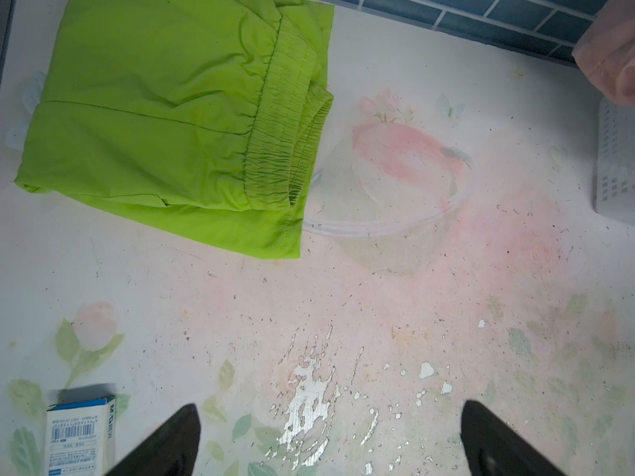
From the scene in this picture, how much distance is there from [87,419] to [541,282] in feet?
1.89

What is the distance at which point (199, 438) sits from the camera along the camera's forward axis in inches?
3.50

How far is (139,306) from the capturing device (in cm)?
28.5

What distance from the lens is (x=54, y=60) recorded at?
0.27m

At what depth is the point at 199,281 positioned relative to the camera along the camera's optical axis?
0.980 ft

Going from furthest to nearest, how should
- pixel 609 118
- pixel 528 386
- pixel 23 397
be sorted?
pixel 609 118
pixel 528 386
pixel 23 397

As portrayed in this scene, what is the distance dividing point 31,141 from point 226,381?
276mm

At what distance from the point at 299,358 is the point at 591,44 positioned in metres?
0.47

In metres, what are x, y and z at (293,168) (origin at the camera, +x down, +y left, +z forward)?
(-0.075, 0.028, 0.322)

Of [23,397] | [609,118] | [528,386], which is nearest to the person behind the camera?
[23,397]

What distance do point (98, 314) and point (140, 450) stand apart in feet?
0.89

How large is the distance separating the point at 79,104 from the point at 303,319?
0.29 m

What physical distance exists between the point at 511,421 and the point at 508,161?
35.2 cm

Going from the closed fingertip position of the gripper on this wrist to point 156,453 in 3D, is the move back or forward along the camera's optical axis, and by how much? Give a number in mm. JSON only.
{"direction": "back", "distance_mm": 22}

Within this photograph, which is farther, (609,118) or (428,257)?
(609,118)

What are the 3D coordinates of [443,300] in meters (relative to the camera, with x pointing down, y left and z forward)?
(0.080, -0.169, 0.344)

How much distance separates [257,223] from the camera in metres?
0.30

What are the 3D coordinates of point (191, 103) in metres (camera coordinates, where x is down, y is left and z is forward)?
(-0.124, 0.124, 0.283)

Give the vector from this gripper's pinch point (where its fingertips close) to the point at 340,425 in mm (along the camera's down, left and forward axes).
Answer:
(147, -23, 206)

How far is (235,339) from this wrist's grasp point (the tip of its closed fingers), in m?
0.23

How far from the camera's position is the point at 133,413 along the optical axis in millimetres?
268

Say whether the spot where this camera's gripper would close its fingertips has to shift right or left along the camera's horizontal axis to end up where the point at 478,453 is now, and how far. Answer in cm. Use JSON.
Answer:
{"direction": "right", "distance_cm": 4.6}

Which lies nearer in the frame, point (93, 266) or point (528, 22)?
point (93, 266)

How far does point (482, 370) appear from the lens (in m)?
0.34

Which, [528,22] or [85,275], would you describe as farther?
[528,22]

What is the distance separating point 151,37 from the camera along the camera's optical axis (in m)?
0.28

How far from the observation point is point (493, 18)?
416 mm
